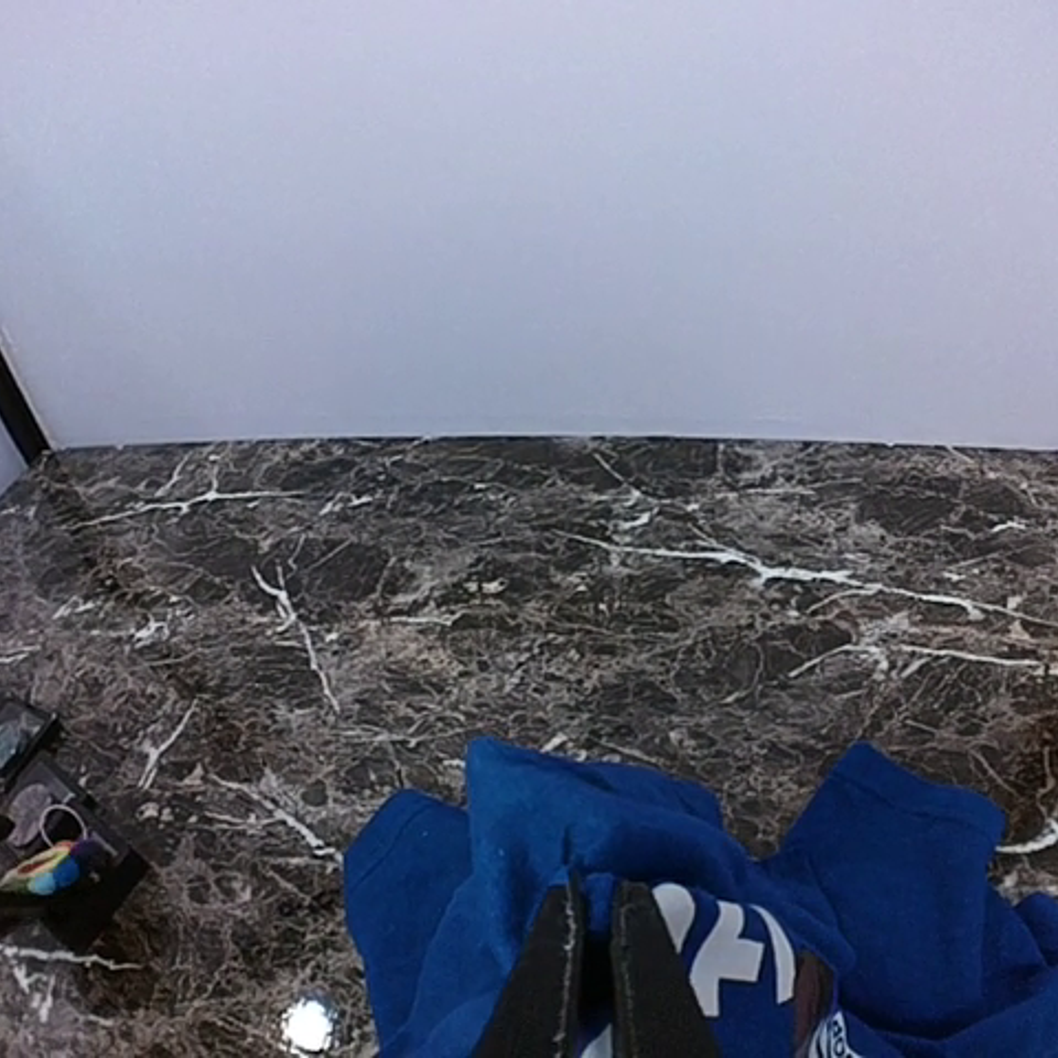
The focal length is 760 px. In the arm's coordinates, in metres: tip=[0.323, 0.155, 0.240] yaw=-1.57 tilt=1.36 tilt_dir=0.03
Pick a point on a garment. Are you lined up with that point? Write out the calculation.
Garment: at (873, 887)
Spot straight below the gripper: below the picture
Gap right in the picture ≈ 0.091 m
Gap up in the picture ≈ 0.085 m
Picture right, in the arm's axes = (cos(yaw), sin(yaw)) = (cos(-1.57), sin(-1.57)) = (0.001, -1.000)
Picture up, in the arm's axes = (-sin(yaw), cos(yaw)) = (1.000, 0.001)
Move = gap right × picture right + gap up × picture up = 0.091 × (0.001, -1.000) + 0.085 × (1.000, 0.001) = (0.085, -0.091) m
Goal = tip + move = (0.323, 0.155) + (0.085, -0.091) = (0.408, 0.064) m
Length of the move = √(0.085² + (-0.091)²) = 0.125 m
Lined up (within 0.02 m)? 0.125 ≥ 0.02, so no
